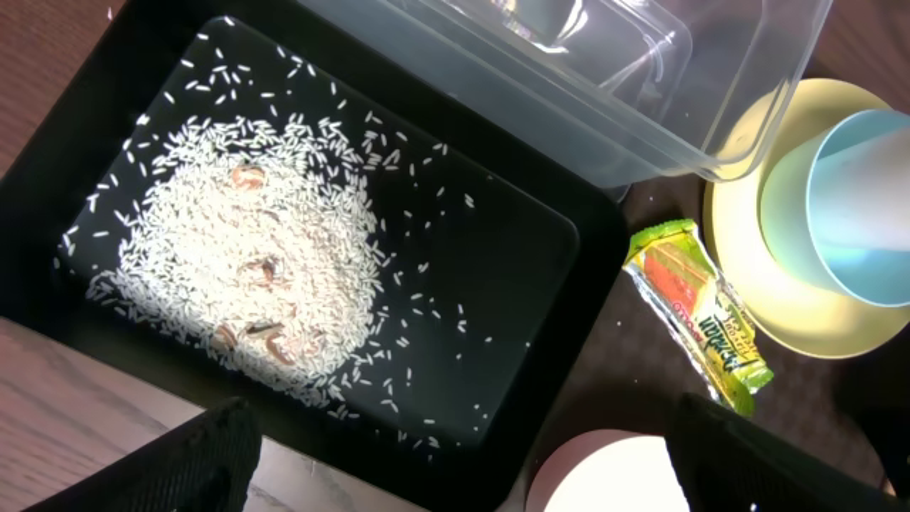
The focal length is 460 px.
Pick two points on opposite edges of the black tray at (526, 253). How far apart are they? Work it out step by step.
Actual span ~ 27.3 cm
Edge pixels: (51, 113), (573, 356)
Span in pixels = sqrt((573 - 51)**2 + (356 - 113)**2) = 576 px
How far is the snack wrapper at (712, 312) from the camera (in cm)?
30.5
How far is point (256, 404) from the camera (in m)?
0.243
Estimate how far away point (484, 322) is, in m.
0.274
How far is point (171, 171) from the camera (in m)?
0.242
